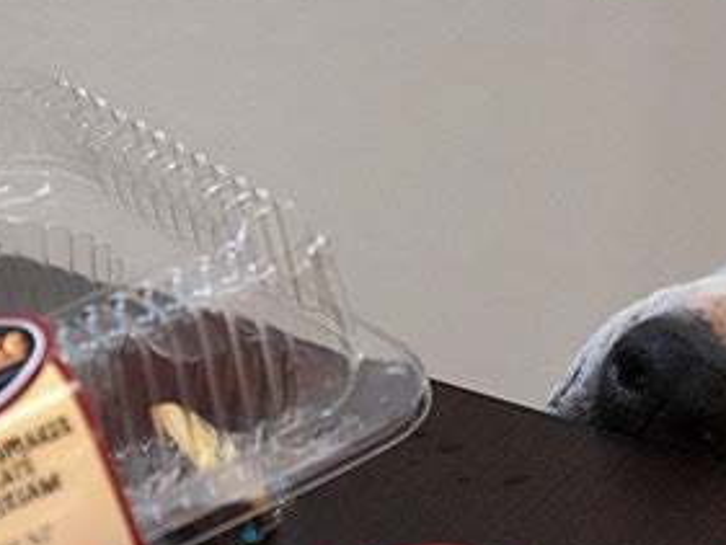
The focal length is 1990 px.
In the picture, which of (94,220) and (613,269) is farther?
(613,269)

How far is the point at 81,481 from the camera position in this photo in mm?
628

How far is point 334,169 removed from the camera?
1.60 meters

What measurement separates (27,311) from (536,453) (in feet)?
0.68

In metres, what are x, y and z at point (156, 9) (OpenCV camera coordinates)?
(-0.14, -0.18, 1.35)

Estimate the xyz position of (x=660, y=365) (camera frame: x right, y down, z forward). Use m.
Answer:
(0.13, 0.04, 0.90)

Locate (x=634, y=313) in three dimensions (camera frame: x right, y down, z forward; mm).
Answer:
(130, 20, 958)

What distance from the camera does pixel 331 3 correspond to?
5.02ft

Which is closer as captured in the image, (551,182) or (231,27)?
(231,27)

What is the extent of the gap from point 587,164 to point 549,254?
0.09m

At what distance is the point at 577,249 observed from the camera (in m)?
1.94

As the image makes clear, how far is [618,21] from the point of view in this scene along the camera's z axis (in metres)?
1.87

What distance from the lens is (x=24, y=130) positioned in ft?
3.05

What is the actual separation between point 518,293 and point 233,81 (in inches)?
20.0

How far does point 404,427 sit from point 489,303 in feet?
3.67

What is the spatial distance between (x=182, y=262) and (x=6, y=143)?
0.55 feet

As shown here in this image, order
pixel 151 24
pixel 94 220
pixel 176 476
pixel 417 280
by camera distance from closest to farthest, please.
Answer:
pixel 176 476 → pixel 94 220 → pixel 151 24 → pixel 417 280

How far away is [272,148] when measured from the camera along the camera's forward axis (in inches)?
60.0

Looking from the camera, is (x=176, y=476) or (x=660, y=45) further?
(x=660, y=45)

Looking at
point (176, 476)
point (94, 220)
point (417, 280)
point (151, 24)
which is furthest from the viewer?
point (417, 280)

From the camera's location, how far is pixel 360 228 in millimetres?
1651

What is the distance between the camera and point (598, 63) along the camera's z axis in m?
1.86

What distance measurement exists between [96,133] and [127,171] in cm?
3
